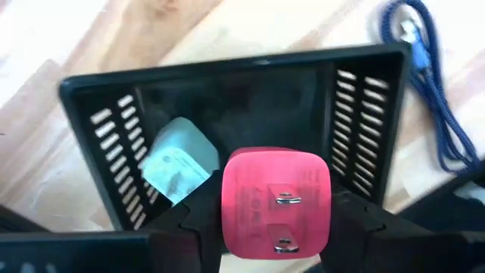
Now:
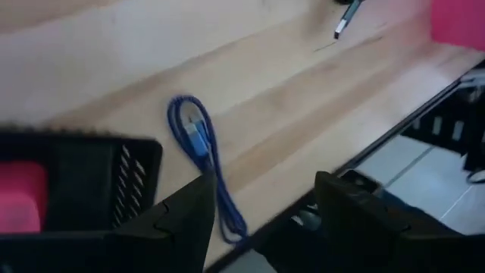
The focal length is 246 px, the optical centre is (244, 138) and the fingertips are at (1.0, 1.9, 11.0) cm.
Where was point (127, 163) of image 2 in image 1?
[350, 84]
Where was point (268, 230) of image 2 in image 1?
out of view
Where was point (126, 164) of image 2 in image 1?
[348, 85]
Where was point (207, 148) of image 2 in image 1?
[426, 58]
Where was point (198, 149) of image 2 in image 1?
[417, 60]
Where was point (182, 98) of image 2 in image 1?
[396, 2]
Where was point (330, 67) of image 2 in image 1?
out of view
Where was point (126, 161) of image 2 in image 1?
[348, 83]
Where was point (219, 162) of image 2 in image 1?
[442, 74]
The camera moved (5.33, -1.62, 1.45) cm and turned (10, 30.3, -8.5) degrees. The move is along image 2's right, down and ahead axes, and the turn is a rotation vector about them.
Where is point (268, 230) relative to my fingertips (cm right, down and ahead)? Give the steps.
Match in image 1: out of view, so can't triangulate
Estimated depth ~ 26.8 cm
Right of the camera = (x - centre x) * depth / focal length = (268 - 244) * 26.8 / 246 = 2.6 cm
Down from the camera = (y - centre y) * depth / focal length = (230 - 138) * 26.8 / 246 = 10.0 cm
Offset = (right, down, depth) - fingertips = (2.6, 10.0, 26.8) - (1.0, 1.9, 11.0) = (1.6, 8.1, 15.8) cm
Between the fingers? no
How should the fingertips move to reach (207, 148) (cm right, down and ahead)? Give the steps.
Match in image 1: (426, 58)
Lens distortion: small
With the camera's turn undone = (426, 58) rotated by (-10, -30.3, 8.5) degrees = (273, 128)
Parallax in x = 273 - 207 = 66 px
Pixels from centre = 273 - 244 = 29 px
Depth = (focal length * move right - pixels from centre * move ahead) / parallax = (246 * 5.33 - 29 * 1.45) / 66 = (1311.18 - 42.05) / 66 = 1269.13 / 66 = 19.2 cm
Right of the camera = (x - centre x) * depth / focal length = (207 - 244) * 19.2 / 246 = -2.9 cm
Down from the camera = (y - centre y) * depth / focal length = (148 - 138) * 19.2 / 246 = 0.8 cm
Offset = (right, down, depth) - fingertips = (-2.9, 0.8, 19.2) - (1.0, 1.9, 11.0) = (-3.9, -1.1, 8.2) cm
Between the fingers? no
